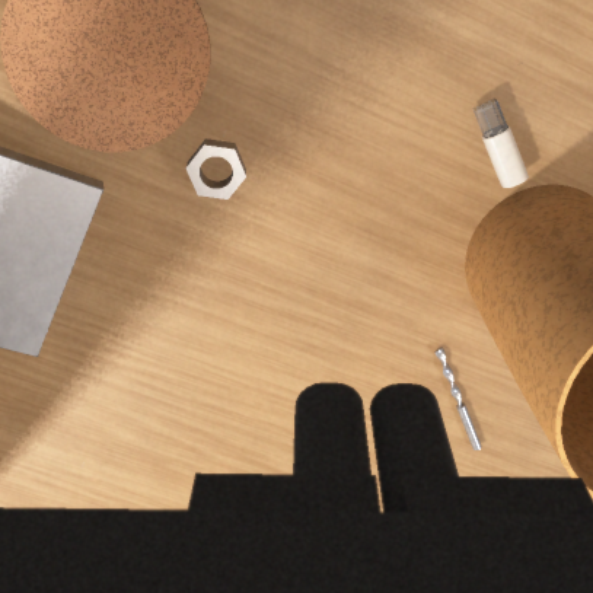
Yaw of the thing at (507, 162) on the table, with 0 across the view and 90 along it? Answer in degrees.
64
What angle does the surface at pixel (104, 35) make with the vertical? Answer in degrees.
90
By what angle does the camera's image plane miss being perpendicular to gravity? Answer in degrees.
24
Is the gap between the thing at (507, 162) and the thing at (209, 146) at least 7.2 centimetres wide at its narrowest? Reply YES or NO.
YES
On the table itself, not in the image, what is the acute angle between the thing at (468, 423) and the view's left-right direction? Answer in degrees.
67
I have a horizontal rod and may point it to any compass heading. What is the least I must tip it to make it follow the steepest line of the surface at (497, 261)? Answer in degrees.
88
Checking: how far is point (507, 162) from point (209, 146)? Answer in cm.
14.8
